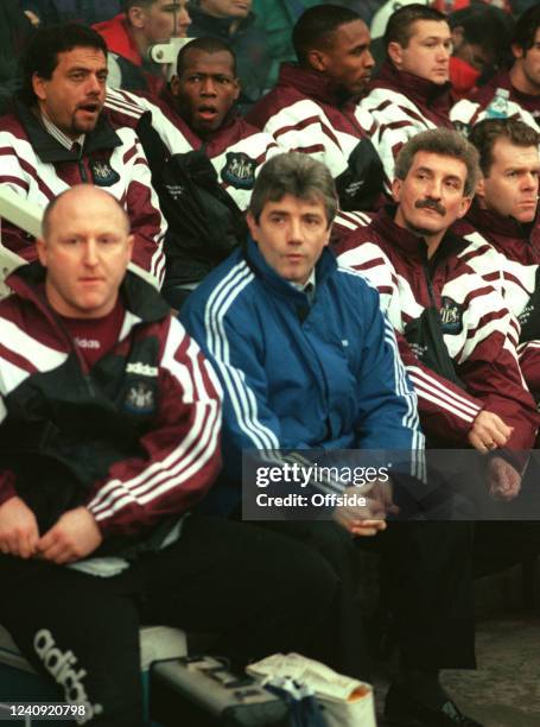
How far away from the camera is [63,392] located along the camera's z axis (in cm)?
349

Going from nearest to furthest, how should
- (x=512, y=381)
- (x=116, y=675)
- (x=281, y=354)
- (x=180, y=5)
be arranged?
(x=116, y=675) < (x=281, y=354) < (x=512, y=381) < (x=180, y=5)

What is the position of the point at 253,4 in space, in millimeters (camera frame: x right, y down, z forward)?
(-68, -1470, 6203)

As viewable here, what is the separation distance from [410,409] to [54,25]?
2.00m

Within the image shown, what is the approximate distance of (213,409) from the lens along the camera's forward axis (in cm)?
360

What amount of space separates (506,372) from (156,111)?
1541mm

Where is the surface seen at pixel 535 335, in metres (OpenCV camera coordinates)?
(0.90, -0.09, 5.14)

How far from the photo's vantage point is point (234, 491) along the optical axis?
387cm

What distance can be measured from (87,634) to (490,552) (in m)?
1.73

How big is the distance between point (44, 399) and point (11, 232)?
1.15 metres

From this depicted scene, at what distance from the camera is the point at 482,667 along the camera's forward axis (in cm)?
461

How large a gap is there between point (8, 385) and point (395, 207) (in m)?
1.79

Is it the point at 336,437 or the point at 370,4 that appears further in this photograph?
the point at 370,4

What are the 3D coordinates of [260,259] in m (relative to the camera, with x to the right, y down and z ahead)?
(-0.03, -0.28, 4.09)

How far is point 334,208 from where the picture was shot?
417 cm

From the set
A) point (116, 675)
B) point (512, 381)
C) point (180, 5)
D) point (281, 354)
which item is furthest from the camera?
point (180, 5)

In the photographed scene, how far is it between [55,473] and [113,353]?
32 cm

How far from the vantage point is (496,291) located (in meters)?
4.91

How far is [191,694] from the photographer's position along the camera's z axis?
10.7 ft

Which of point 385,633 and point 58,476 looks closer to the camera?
point 58,476

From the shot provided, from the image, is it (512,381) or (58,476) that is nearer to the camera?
(58,476)

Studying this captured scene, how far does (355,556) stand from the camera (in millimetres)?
4137

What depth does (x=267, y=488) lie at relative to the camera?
12.5 ft
